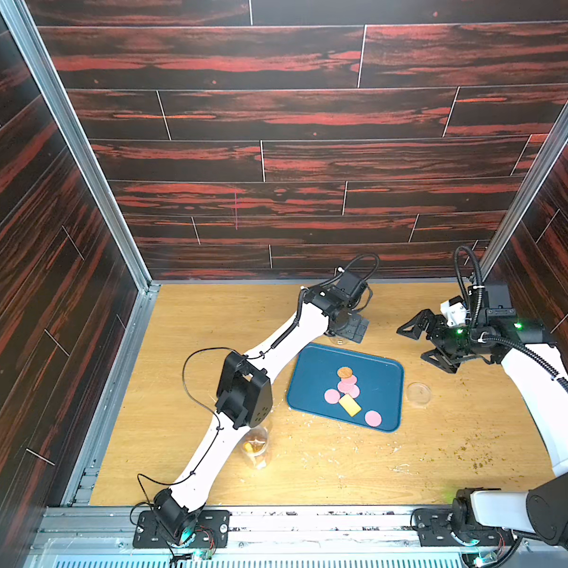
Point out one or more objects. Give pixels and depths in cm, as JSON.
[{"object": "clear jar lid", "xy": [419, 394], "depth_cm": 95.6}]
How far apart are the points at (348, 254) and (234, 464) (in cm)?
72.2
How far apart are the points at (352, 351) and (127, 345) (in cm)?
71.4
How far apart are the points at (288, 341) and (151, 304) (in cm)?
74.1
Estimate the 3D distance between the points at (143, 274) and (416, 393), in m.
0.96
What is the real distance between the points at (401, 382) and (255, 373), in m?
0.52
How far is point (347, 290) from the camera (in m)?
0.76
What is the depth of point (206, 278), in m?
1.26
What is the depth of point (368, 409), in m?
0.93
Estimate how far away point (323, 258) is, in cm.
117.1
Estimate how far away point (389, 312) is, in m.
1.13
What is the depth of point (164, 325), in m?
1.12
